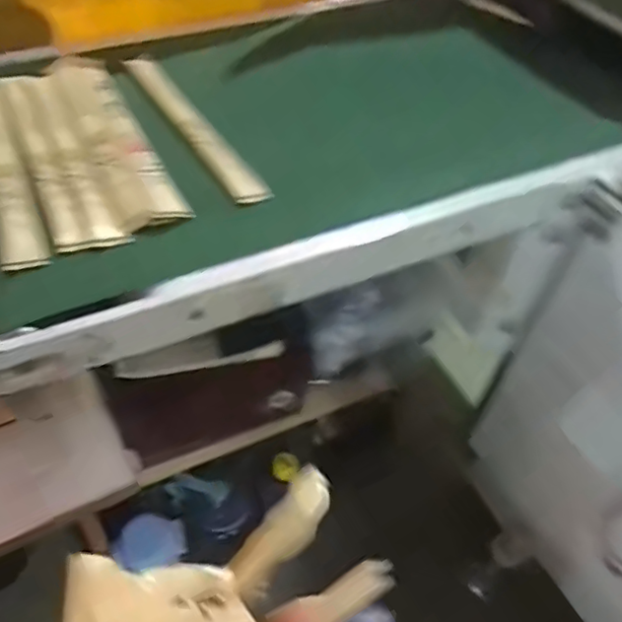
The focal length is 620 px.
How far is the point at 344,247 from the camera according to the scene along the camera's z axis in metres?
0.520

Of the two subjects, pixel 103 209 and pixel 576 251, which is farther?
pixel 576 251

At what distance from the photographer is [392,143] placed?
68.2cm

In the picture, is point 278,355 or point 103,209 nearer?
point 103,209

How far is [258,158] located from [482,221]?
22.2 cm

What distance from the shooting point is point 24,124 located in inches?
23.36

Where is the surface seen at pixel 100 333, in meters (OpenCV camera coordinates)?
(-0.156, 0.017, 0.447)

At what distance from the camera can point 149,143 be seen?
566mm

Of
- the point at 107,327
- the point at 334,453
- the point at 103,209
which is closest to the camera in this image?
the point at 107,327

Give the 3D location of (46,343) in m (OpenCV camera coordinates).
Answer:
(-0.191, 0.024, 0.434)

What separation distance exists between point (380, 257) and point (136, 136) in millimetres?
258

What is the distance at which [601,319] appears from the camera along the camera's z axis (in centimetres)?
66.8

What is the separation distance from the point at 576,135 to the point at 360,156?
12.51 inches

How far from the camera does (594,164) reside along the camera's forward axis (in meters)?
0.602

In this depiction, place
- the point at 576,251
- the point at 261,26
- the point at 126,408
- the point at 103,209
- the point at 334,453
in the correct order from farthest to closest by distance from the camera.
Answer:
the point at 334,453 > the point at 261,26 > the point at 576,251 > the point at 126,408 > the point at 103,209

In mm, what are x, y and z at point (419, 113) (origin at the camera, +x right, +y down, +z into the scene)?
(120, -220, 698)

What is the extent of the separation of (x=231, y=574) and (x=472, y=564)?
74.4 cm

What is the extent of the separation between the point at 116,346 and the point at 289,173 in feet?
0.881

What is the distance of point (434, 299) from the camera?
0.728 meters

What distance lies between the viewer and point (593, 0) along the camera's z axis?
78.0 centimetres

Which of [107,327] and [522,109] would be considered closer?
[107,327]

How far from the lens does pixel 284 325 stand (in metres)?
0.639

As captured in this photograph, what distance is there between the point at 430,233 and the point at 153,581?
0.399m
